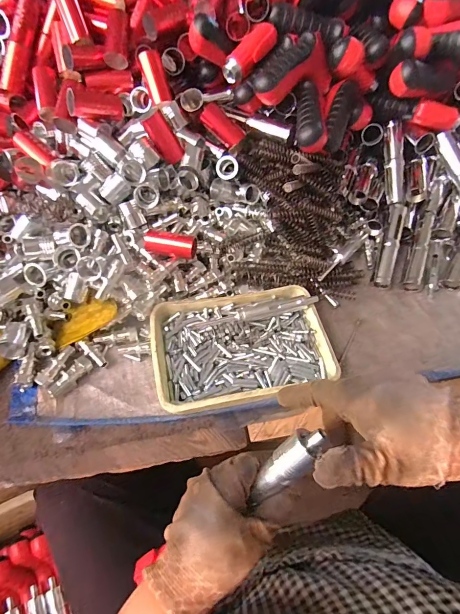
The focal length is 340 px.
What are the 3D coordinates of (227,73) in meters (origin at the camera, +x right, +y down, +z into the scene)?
(-0.004, -0.311, 0.459)

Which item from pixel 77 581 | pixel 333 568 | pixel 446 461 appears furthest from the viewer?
pixel 77 581

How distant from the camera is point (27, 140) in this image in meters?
0.44

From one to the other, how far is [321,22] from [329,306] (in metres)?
0.39

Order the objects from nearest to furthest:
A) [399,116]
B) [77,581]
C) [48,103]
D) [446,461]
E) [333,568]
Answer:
[446,461]
[333,568]
[77,581]
[48,103]
[399,116]

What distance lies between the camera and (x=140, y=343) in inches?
16.37

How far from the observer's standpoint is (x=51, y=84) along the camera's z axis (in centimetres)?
46.3

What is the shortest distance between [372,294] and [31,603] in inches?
31.75

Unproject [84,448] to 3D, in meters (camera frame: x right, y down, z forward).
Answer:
(-0.152, 0.148, 0.360)

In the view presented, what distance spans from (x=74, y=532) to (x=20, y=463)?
0.15 meters

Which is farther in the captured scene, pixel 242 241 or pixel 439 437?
pixel 242 241

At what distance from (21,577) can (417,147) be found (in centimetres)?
100.7

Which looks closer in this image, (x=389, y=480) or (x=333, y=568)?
(x=389, y=480)

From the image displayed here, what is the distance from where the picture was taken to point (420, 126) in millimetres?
502

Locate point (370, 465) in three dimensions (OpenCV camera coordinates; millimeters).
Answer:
(99, 112, 243)

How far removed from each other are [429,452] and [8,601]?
0.80 m

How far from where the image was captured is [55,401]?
37.7 centimetres

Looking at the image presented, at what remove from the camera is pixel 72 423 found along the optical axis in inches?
14.37

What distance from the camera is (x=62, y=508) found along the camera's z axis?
0.43m

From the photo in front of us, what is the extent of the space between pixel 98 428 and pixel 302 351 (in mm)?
246

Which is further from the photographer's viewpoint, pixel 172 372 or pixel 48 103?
pixel 48 103

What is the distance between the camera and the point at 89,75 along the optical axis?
18.25 inches

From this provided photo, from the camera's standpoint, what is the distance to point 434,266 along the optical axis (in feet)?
1.71
